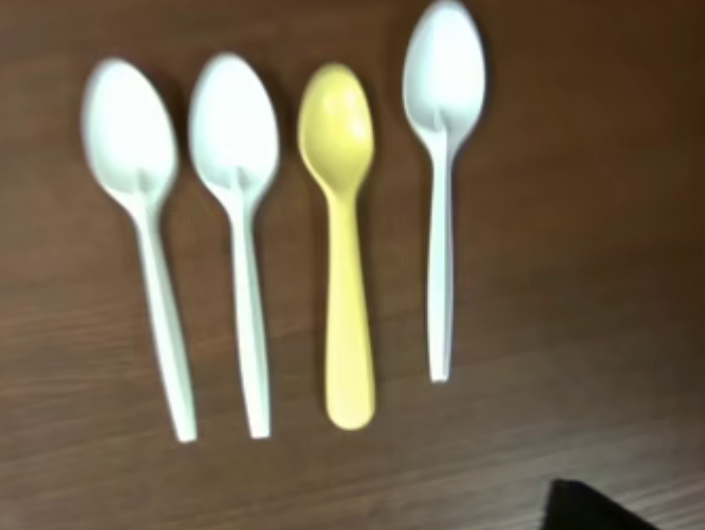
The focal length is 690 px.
What depth would a depth sensor at the camera report for the spot at column 79, row 7 in inches? Spell it out.
Answer:
eleven inches
Report the depth value at the spot at column 648, row 200. Report lengths in inches. Spell it out.
Answer:
fourteen inches
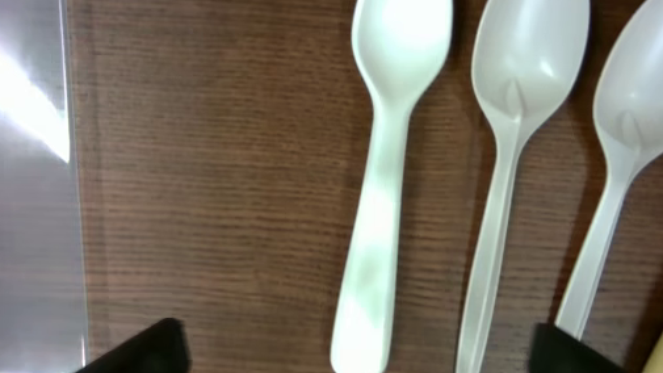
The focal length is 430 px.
What depth would a depth sensor at the camera report for the spot at column 204, row 164 in inches? Spell it out.
Answer:
six inches
Report the depth value at the spot at column 361, row 216. Report lengths in inches. Spell it out.
Answer:
six inches
